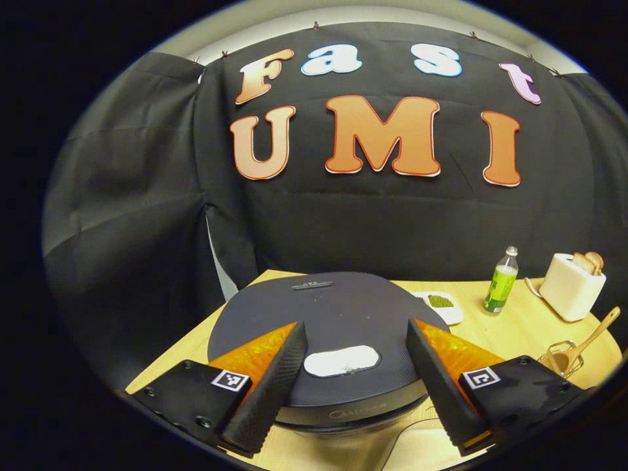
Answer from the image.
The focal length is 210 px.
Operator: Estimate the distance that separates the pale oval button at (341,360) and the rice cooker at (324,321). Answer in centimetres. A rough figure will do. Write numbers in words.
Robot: six centimetres
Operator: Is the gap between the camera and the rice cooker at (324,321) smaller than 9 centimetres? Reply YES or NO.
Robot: NO
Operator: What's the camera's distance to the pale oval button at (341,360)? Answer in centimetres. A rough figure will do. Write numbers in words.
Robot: twelve centimetres
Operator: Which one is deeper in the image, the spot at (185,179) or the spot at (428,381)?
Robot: the spot at (185,179)
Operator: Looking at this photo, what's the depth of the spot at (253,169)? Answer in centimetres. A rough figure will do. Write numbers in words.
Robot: seventy-six centimetres
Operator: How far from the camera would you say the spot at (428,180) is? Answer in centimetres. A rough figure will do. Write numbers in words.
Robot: fifty-four centimetres
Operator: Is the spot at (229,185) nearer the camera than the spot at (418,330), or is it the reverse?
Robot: the spot at (418,330)
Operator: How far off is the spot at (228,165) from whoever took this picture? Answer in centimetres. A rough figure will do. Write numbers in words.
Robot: eighty-five centimetres
